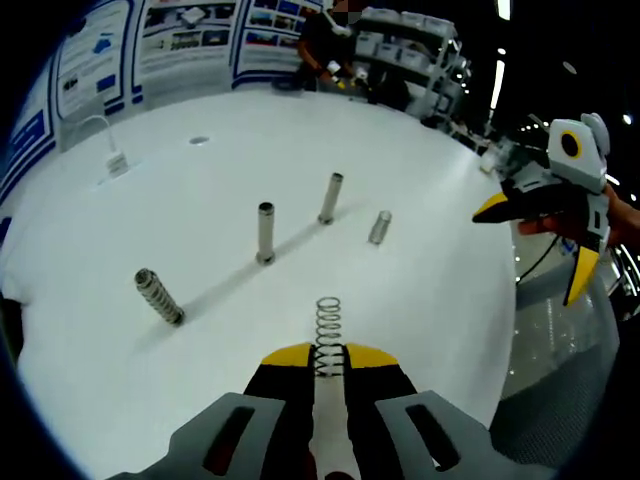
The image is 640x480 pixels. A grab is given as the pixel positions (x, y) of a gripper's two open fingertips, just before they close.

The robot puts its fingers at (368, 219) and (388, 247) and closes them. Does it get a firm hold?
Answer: No

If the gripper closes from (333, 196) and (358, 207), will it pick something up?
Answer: No

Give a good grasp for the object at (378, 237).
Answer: [[365, 221], [394, 236]]

